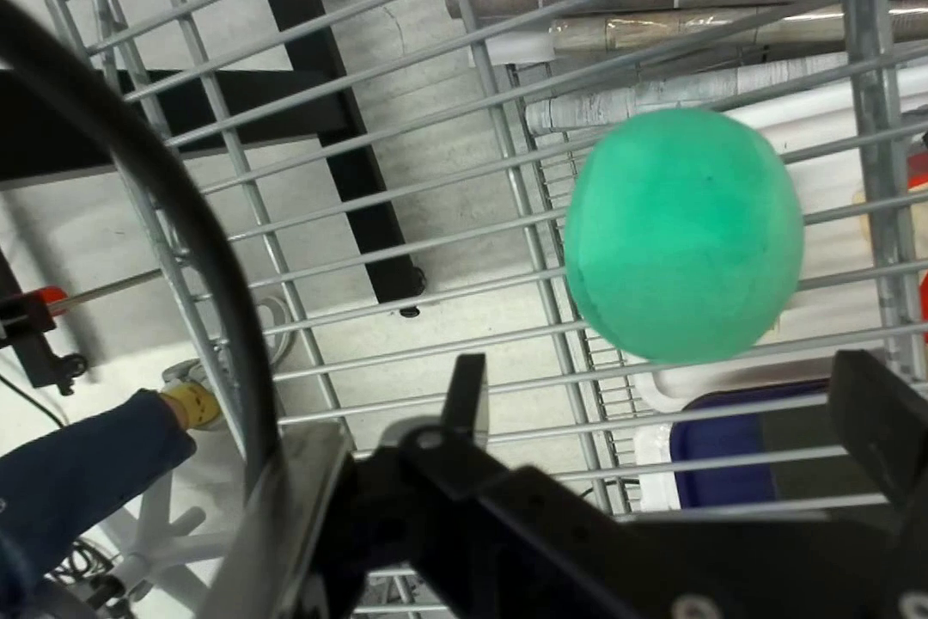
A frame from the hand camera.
To pick up the ball, how wide is it across (centimetres)? Answer in JSON.
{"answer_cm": 6.2}
How far is the ball from me, looking through this camera (centimetres)? Answer in JSON.
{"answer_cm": 15.4}
